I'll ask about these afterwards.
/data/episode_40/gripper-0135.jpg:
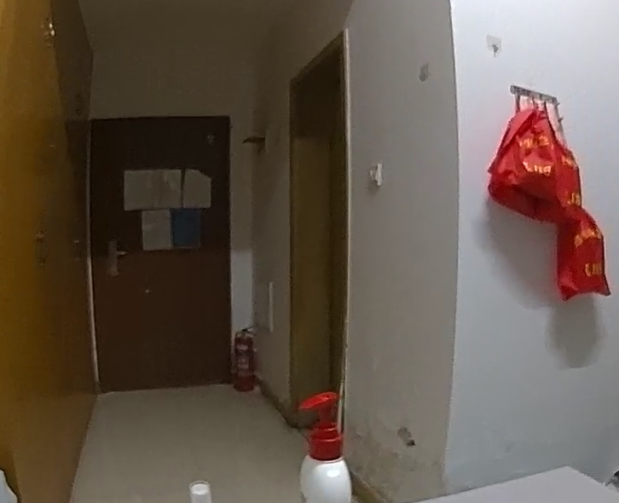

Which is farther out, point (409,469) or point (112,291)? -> point (112,291)
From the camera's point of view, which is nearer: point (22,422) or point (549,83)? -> point (22,422)
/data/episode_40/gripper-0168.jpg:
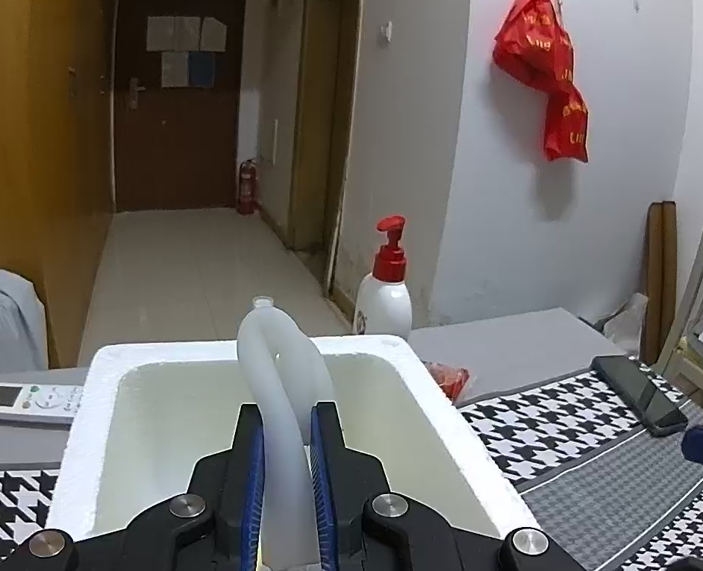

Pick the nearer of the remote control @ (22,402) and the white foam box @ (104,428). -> the white foam box
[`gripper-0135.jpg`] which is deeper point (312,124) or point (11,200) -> point (312,124)
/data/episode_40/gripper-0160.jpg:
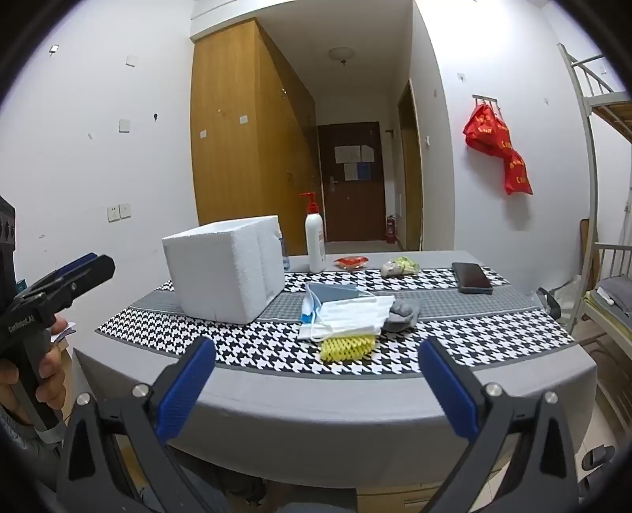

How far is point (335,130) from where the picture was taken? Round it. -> about 3.6 metres
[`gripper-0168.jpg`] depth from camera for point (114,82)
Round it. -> about 3.0 metres
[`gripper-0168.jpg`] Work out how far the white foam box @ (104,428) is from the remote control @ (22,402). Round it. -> about 0.3 metres
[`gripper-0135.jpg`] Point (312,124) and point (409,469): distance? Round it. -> about 1.9 metres
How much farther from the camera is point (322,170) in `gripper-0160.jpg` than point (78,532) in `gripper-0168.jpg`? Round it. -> 3.7 metres
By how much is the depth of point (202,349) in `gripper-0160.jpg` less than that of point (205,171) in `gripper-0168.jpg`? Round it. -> 3.5 metres
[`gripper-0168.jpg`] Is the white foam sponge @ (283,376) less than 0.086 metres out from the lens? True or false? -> false
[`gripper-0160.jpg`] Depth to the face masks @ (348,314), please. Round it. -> about 0.3 metres
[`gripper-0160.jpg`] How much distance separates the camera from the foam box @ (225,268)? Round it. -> about 0.4 metres
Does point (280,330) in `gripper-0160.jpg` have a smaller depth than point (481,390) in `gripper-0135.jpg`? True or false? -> true
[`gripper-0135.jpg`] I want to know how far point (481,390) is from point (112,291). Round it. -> about 2.9 metres
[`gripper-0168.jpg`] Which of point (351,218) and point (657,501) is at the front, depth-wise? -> point (657,501)
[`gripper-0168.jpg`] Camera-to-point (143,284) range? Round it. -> about 2.3 metres
